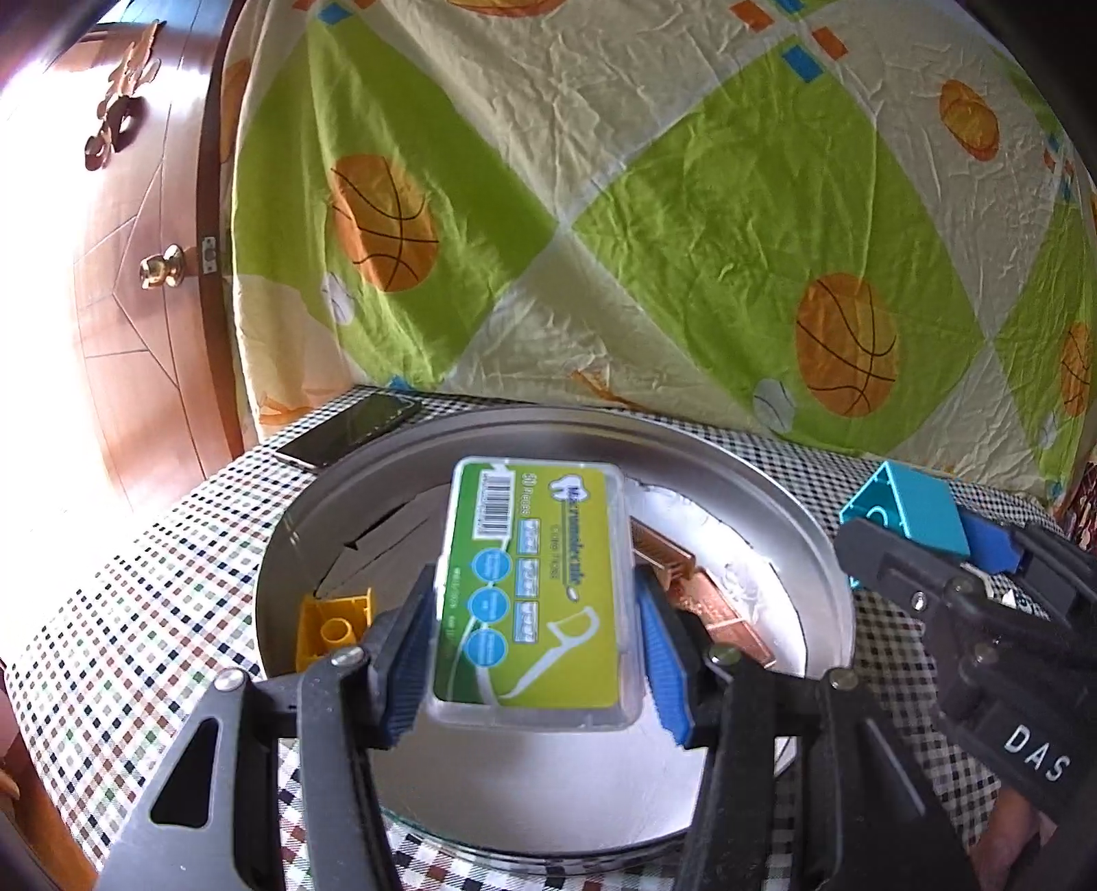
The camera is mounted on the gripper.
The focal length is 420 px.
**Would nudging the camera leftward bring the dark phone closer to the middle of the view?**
yes

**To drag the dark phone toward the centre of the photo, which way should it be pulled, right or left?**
right

